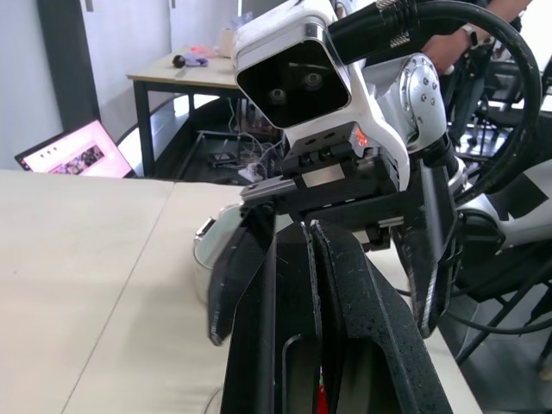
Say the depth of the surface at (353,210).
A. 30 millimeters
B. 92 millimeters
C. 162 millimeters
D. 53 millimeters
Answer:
C. 162 millimeters
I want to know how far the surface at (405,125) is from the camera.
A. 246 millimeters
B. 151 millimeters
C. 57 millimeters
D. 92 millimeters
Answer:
A. 246 millimeters
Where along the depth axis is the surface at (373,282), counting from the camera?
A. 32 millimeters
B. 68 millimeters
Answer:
B. 68 millimeters
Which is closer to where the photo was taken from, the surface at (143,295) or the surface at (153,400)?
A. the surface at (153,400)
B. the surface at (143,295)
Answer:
A. the surface at (153,400)
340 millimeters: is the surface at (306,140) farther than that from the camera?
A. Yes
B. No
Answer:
B. No
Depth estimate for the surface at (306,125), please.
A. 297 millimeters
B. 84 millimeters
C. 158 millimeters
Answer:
C. 158 millimeters
